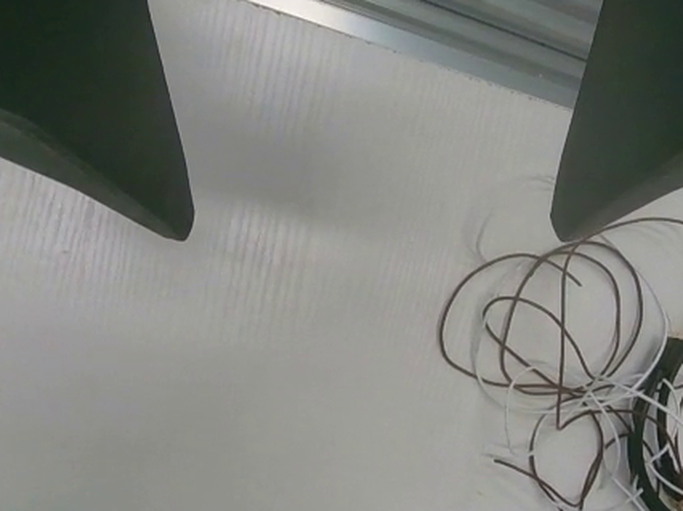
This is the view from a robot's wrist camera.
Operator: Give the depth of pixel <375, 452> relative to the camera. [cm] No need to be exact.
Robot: 33 cm.
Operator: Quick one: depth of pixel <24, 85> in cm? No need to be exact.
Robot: 8 cm.
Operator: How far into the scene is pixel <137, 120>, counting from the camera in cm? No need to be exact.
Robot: 12 cm.
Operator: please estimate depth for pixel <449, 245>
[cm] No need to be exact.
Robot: 34 cm.
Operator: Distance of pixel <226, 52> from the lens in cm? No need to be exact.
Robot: 31 cm.
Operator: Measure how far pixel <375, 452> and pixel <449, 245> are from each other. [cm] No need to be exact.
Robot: 12 cm.
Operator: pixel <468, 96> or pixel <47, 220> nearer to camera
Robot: Pixel <47, 220>.
